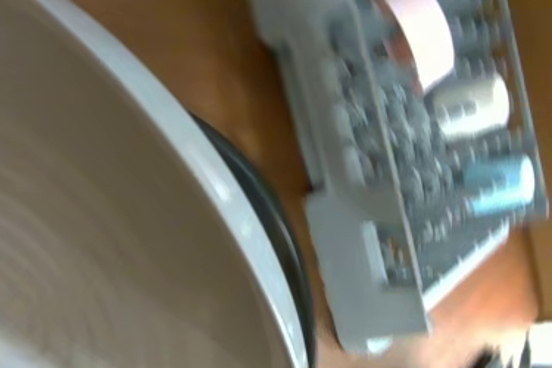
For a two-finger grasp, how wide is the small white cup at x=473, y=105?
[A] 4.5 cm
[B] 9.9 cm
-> B
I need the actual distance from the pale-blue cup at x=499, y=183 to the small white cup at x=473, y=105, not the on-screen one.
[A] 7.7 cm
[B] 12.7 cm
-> B
